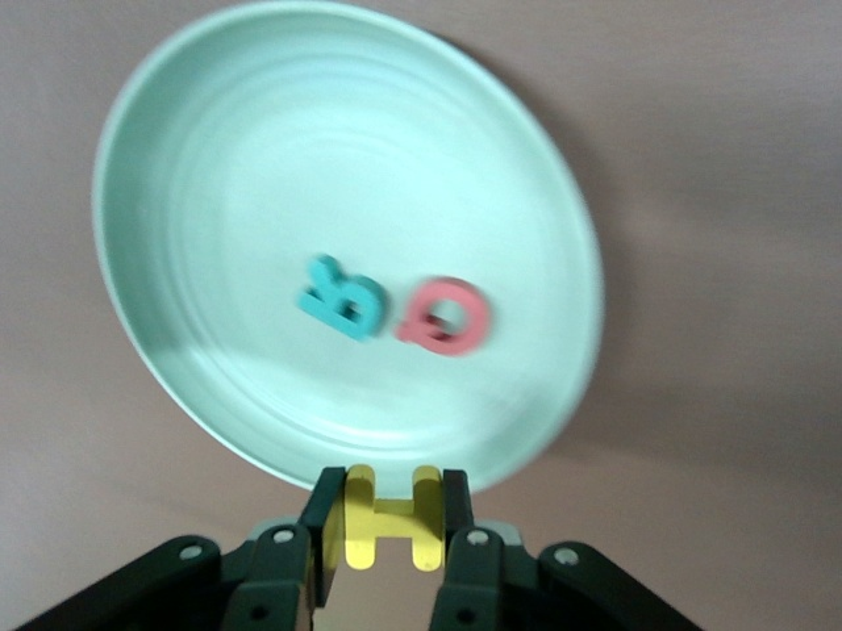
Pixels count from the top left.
Give me the depth of the red letter near (447, 316). Use metres.

0.205 metres or so.

Width of the teal letter near (342, 299) please. Use metres.

roughly 0.033 metres

How far into the scene is the teal letter near (342, 299), counting from the camera in metres?

The teal letter near (342, 299) sits about 0.207 metres away.

